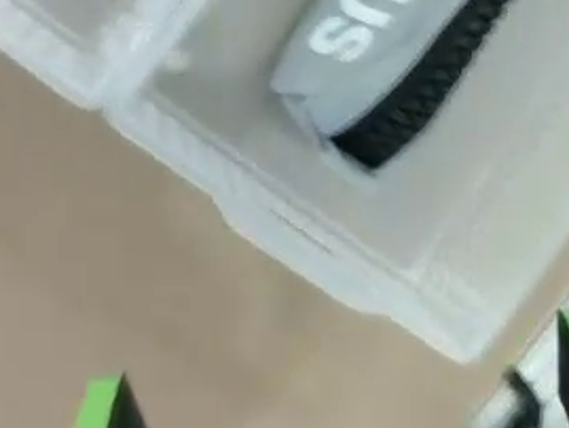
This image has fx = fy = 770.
I need to know if the surface at column 250, row 104 is closer than 200 mm to the camera. Answer: No
What's the z-distance of the surface at column 85, row 37 from the camera? Roughly is fine. Answer: 344 mm
Is the surface at column 299, row 384 nearer the camera than the surface at column 515, row 289, or is it the reverse? Answer: The surface at column 515, row 289
What's the camera depth reading for the surface at column 390, row 354? Roughly is fine. Answer: 439 mm
From this vantage point, how far off is the surface at column 265, row 276? Roughly is fine. Answer: 404 mm
camera to the surface at column 538, row 176 distance pls
Roughly is fine. Answer: 390 mm
